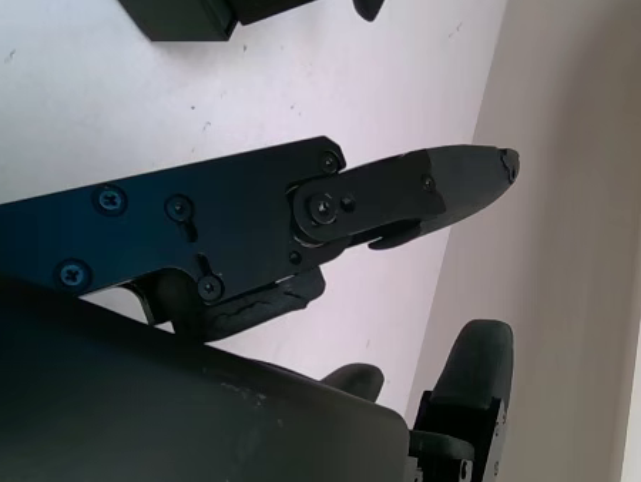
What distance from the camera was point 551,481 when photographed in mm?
485

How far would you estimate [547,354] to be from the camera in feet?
1.755

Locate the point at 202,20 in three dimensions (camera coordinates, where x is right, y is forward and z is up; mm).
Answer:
(-45, 226, 85)

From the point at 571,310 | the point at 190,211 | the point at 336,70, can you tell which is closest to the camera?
the point at 190,211

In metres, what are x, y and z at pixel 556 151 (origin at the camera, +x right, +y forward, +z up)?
(0.268, 0.622, 0.101)

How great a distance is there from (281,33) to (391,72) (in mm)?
153

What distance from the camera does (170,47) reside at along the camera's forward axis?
263 millimetres

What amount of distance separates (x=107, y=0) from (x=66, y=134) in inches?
2.18

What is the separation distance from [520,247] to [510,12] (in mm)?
327

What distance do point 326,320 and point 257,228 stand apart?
331mm

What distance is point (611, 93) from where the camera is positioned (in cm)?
63.3

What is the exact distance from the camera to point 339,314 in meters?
0.428

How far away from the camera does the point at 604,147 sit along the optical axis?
608mm

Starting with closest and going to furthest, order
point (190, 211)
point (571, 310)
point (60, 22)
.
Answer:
point (190, 211) < point (60, 22) < point (571, 310)

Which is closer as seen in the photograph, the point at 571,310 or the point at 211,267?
the point at 211,267

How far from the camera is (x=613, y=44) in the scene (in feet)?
2.164

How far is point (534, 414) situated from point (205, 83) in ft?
1.399

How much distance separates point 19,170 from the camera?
0.208m

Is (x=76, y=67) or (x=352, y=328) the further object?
(x=352, y=328)

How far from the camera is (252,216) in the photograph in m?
0.085

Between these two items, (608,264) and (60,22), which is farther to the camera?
(608,264)

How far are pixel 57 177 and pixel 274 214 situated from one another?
16.4 centimetres

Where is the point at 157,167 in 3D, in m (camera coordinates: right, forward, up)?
(-0.074, 0.265, 0.033)
